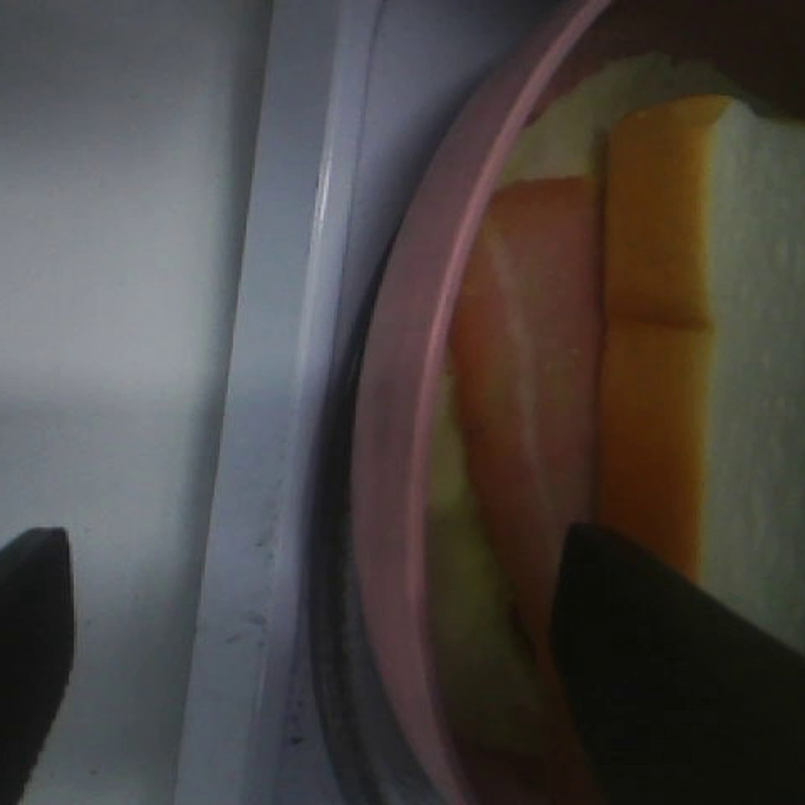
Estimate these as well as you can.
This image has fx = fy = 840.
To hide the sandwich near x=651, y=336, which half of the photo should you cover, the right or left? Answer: right
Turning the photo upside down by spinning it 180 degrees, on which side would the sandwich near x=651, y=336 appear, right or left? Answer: left
